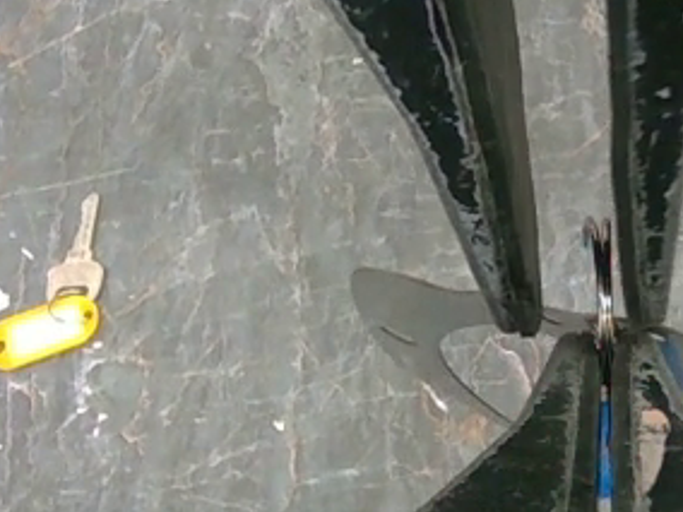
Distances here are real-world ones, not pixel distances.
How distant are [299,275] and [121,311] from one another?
0.251 ft

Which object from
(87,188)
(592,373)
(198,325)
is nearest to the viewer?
(592,373)

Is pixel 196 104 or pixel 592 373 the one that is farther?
pixel 196 104

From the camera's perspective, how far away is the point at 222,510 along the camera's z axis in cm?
42.5

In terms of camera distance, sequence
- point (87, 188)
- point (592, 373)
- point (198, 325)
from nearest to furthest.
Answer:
point (592, 373) → point (198, 325) → point (87, 188)

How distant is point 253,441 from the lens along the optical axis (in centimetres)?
43.2

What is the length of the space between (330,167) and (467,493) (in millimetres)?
382

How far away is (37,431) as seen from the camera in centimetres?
46.3

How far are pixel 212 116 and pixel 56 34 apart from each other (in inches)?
3.89

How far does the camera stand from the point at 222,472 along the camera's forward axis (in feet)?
1.413

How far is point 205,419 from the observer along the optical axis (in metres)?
0.441

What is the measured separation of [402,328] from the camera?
42.9 centimetres

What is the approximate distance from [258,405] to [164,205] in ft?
0.345

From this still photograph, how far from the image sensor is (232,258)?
0.467 meters

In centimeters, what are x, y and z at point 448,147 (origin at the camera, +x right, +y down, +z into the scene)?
(1.1, -1.1, 11.0)

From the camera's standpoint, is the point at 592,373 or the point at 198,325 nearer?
the point at 592,373

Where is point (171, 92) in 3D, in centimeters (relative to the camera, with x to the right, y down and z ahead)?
(-7.4, -7.6, 51.1)

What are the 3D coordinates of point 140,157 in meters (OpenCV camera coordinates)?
(-0.085, -0.045, 0.502)

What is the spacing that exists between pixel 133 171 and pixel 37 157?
0.048m

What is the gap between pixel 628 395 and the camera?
4.52 inches

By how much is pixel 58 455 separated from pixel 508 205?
37.2cm

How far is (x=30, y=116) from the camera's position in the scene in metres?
0.529

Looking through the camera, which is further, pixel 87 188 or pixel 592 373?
pixel 87 188
